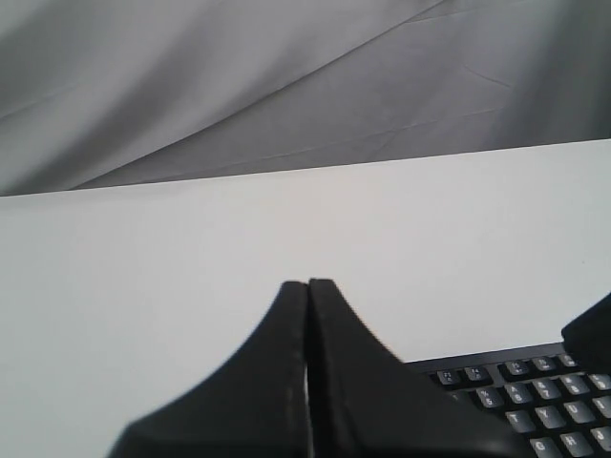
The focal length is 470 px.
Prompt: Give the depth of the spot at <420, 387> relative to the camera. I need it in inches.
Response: The spot at <420, 387> sits about 2.7 inches away.

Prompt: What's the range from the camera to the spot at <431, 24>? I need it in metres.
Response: It's roughly 0.934 metres from the lens.

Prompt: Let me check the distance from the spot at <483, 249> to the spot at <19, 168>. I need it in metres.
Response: Best guess: 0.861 metres.

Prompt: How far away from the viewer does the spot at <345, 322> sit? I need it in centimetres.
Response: Depth: 9.2 centimetres.

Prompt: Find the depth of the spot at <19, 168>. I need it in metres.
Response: The depth is 0.915 metres.

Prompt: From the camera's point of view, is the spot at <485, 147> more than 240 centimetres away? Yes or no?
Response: no

